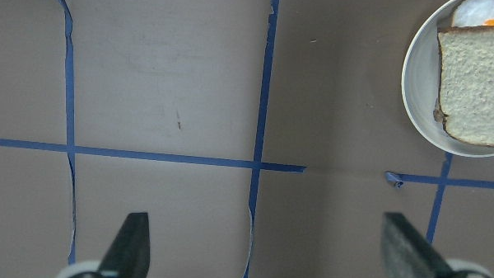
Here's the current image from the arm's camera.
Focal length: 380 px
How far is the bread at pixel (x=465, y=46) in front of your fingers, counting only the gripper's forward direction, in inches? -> ~10 in
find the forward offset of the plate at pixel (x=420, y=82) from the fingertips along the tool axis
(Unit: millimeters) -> ~297 mm
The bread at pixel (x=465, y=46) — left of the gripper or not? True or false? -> false
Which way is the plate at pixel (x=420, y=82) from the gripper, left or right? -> right
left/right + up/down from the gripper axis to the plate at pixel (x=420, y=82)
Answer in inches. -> 8 in right, 1 in up
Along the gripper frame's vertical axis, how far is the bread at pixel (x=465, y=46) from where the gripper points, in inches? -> 3 in up
